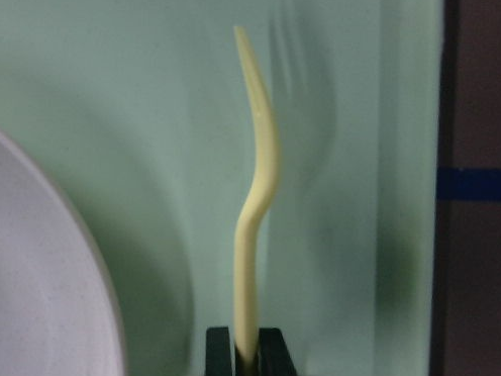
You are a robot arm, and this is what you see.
Left or right of the gripper: the plate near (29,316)? left
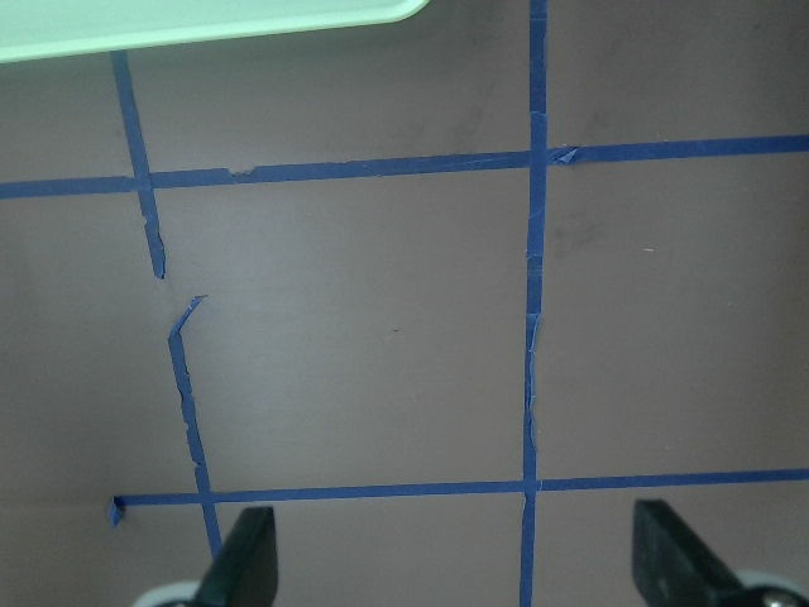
Left or right of the gripper: the rectangular mint-green tray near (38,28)? left
